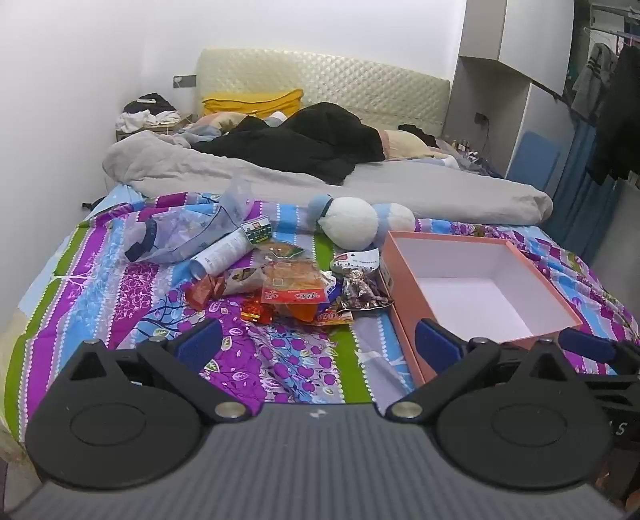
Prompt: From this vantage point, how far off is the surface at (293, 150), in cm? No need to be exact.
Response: 91 cm

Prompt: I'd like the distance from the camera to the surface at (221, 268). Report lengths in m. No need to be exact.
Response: 0.56 m

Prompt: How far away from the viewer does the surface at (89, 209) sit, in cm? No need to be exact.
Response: 124 cm

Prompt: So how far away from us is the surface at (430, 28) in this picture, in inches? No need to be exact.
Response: 65 in

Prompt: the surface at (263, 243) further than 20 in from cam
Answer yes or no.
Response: yes

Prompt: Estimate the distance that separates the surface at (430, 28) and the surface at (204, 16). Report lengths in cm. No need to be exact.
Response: 161 cm

